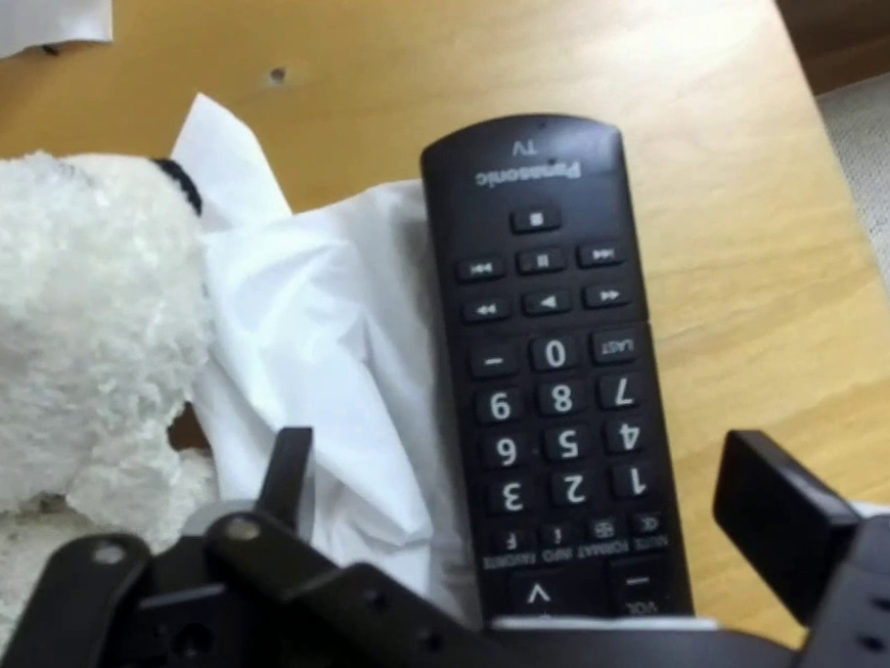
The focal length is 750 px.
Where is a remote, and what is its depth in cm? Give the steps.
Location: (576, 535)
Opposite edges: (451, 387), (653, 357)
Apparent size = √((653 − 451)² + (387 − 357)²) = 204 px
True size ≈ 4.9 cm
Depth = focal length × true size ÷ apparent size = 750 × 4.9 ÷ 204 = 18.0 cm
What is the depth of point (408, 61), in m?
0.207
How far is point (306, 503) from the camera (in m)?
0.140
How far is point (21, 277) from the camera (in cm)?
12.3
